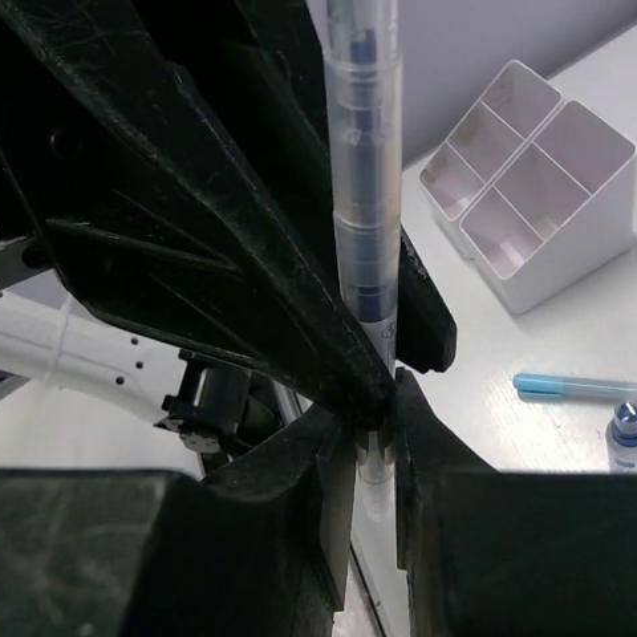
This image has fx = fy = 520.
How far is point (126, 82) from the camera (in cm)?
8.0
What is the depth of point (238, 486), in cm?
6.9
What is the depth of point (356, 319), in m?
0.097
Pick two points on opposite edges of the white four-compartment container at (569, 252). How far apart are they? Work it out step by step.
Physical span ≈ 21.8 cm
Edges: (453, 130), (610, 259)
Span in pixels = √((610 - 453)² + (259 - 130)²) = 203 px
